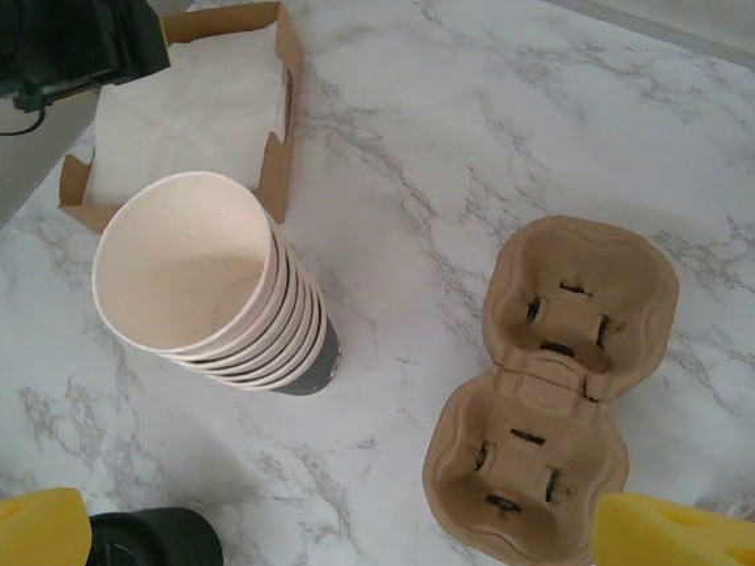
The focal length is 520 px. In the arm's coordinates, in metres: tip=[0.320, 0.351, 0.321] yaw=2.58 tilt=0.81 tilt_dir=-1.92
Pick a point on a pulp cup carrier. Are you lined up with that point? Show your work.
Pulp cup carrier: at (546, 392)
Going straight down, the gripper lands at: (425, 510)
Error right in the picture ~ 0.075 m
Error up in the picture ~ 0.066 m
Picture right, in the arm's axes = (cos(yaw), sin(yaw)) = (cos(2.58), sin(2.58)) = (-0.846, 0.533)
Picture up, in the arm's axes = (-sin(yaw), cos(yaw)) = (-0.533, -0.846)
Move = error right * picture right + error up * picture up = 0.075 * (-0.846, 0.533) + 0.066 * (-0.533, -0.846) = (-0.099, -0.016) m
Goal = tip + move = (0.320, 0.351) + (-0.099, -0.016) = (0.221, 0.335) m
Length of the move = sqrt((-0.099)**2 + (-0.016)**2) = 0.100 m
Lined up (within 0.02 m)? 0.100 >= 0.02, so no
